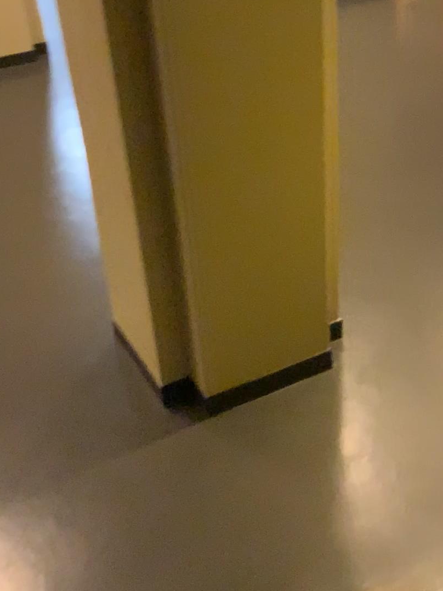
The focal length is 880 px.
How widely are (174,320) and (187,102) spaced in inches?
34.6

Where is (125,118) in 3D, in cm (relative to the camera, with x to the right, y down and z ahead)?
(-31, -57, 280)

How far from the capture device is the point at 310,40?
2.76m

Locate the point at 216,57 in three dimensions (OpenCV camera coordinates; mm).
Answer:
(-18, -726, 2639)

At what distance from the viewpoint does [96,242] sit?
12.1 feet

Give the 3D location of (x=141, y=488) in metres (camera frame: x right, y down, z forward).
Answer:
(-0.27, 0.66, 3.10)

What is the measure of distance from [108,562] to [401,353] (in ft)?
4.68

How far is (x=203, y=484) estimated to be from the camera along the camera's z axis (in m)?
3.10

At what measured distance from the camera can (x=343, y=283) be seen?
13.0 ft

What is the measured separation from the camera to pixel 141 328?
3.32m

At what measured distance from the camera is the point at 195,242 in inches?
117

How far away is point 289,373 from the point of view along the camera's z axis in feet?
11.4

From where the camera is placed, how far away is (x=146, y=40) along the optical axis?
2.63 meters

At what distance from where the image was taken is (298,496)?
9.86 feet
